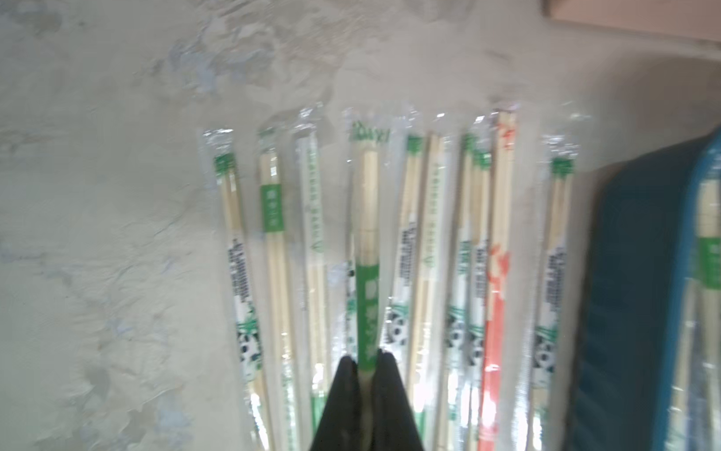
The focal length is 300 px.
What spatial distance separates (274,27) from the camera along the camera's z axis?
0.17 metres

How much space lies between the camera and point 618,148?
17.3 centimetres

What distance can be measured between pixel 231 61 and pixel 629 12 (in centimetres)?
23.0

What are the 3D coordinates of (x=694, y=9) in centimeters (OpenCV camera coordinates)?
(17.8, -10.7, 14.5)

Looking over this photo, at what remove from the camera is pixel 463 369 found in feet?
0.59

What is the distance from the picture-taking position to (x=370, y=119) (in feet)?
0.56

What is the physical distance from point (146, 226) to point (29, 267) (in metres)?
0.08

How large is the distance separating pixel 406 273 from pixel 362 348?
3.62 inches

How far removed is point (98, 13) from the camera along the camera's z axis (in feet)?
0.57

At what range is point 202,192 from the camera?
0.18 meters

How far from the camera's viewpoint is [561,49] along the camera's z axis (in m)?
0.17

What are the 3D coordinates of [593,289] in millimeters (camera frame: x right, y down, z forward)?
(130, 33, 165)

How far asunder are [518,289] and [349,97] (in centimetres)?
14.9

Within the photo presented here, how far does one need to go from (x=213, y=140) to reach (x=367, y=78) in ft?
0.32

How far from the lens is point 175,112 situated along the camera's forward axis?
176 millimetres

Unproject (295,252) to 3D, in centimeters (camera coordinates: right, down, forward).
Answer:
(-3.9, 1.5, 18.3)

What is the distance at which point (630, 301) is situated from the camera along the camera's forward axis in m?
0.14

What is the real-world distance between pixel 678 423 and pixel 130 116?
347 mm
